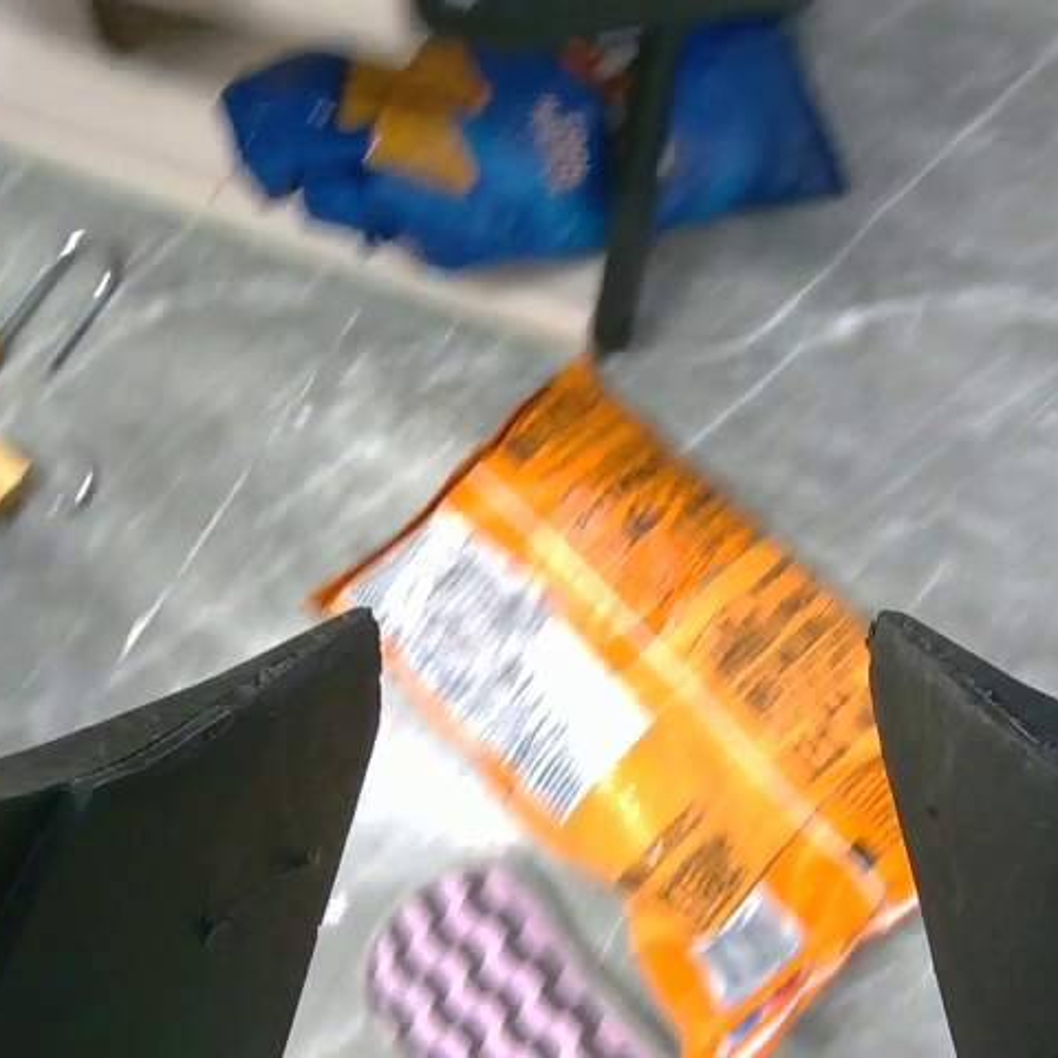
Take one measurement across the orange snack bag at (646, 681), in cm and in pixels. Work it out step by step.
Real span ≈ 25.7 cm
Opposite edges: (469, 464), (858, 939)
Span in pixels = √((858 − 469)² + (939 − 464)²) = 614 px
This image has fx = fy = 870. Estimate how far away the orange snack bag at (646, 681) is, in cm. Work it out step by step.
Distance from the camera = focal length × real span / span in pixels = 870 × 25.7 / 614 = 36.4 cm
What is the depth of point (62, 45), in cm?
50.9
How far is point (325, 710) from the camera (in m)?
0.123
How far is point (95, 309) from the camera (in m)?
0.495
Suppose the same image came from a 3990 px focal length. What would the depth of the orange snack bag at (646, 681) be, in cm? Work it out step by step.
Distance from the camera = focal length × real span / span in pixels = 3990 × 25.7 / 614 = 167.0 cm
